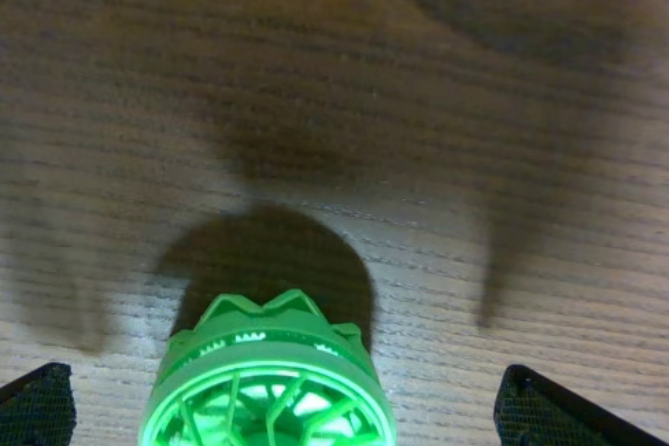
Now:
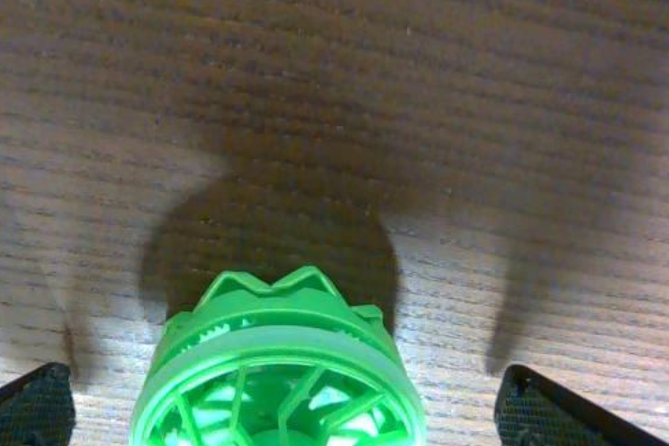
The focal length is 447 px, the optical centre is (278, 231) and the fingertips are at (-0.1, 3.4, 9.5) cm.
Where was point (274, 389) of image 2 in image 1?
[263, 396]
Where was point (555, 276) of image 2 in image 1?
[511, 297]
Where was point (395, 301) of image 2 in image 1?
[371, 319]
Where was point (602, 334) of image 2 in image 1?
[556, 347]
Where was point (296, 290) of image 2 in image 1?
[283, 310]
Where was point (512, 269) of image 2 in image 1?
[473, 291]
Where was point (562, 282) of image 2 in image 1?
[517, 301]
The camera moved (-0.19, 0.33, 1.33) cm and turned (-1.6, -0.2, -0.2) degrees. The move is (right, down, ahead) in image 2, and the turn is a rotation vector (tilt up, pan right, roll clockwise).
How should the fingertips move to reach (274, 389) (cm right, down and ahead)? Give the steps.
Same point in image 1: (263, 396)
Lens distortion: small
Corrected for the turn = (263, 396) rotated by (1.6, 0.2, 0.2) degrees = (264, 382)
Shift in x = 264 − 274 = -10 px
Pixels from centre = 264 − 278 = -14 px
Depth = (focal length × move right − pixels from centre × move ahead) ÷ shift = (447 × (-0.19) − (-14) × 1.33) ÷ (-10) = (-84.93 − (-18.62)) ÷ (-10) = -66.31 ÷ (-10) = 6.6 cm
Right of the camera = (x − centre x) × depth ÷ focal length = (274 − 278) × 6.6 ÷ 447 = -0.1 cm
Down from the camera = (y − centre y) × depth ÷ focal length = (389 − 231) × 6.6 ÷ 447 = 2.3 cm
From the fingertips = (right, down, depth) − fingertips = (-0.1, 2.3, 6.6) − (-0.1, 3.4, 9.5) = (0.0, -1.1, -2.9) cm
Would closing now pinch that exact spot? no
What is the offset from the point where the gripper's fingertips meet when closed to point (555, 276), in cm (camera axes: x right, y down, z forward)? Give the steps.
Same point in image 1: (511, 297)
Lens distortion: small
Corrected for the turn = (511, 297) rotated by (1.6, 0.2, 0.2) degrees = (512, 285)
Shift in x = 512 − 555 = -43 px
Pixels from centre = 512 − 278 = 234 px
Depth = (focal length × move right − pixels from centre × move ahead) ÷ shift = (447 × (-0.19) − 234 × 1.33) ÷ (-43) = (-84.93 − 311.22) ÷ (-43) = -396.15 ÷ (-43) = 9.2 cm
Right of the camera = (x − centre x) × depth ÷ focal length = (555 − 278) × 9.2 ÷ 447 = 5.7 cm
Down from the camera = (y − centre y) × depth ÷ focal length = (276 − 231) × 9.2 ÷ 447 = 0.9 cm
From the fingertips = (right, down, depth) − fingertips = (5.7, 0.9, 9.2) − (-0.1, 3.4, 9.5) = (5.8, -2.5, -0.3) cm
Would closing now pinch that exact spot? no
